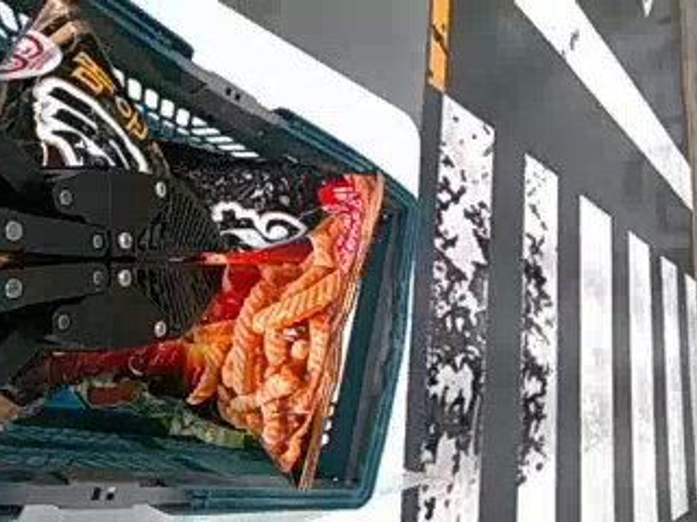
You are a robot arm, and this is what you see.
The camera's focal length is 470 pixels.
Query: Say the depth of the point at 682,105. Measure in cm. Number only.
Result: 530
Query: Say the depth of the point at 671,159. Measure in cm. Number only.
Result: 471
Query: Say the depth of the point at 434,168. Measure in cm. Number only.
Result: 189
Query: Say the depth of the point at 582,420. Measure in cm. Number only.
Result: 269
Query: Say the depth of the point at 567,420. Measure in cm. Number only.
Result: 254
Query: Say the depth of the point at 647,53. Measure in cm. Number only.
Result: 441
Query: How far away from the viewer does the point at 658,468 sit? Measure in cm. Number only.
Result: 362
